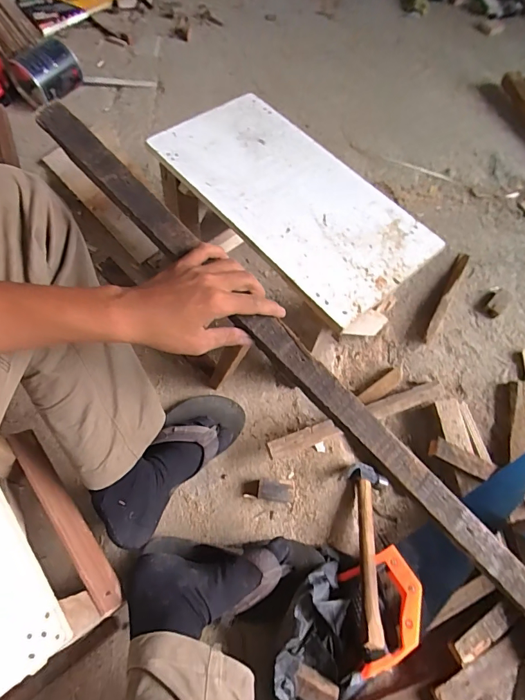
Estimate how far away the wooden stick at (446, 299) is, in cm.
82.6
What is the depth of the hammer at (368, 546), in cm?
59.8
